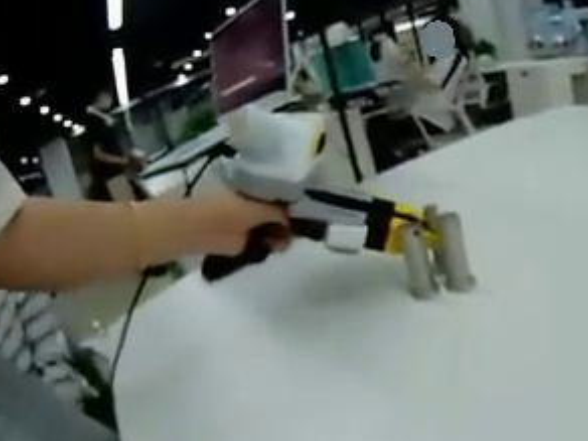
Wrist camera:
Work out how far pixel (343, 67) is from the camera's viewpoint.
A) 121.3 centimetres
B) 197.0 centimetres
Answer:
B
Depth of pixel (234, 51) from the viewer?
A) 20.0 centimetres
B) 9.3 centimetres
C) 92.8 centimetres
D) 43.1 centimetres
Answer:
C
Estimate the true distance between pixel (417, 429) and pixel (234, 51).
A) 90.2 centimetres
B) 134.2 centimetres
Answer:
A
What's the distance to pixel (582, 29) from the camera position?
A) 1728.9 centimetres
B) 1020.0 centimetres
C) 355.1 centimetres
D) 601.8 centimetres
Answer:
C
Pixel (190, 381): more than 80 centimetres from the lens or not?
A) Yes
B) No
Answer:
B
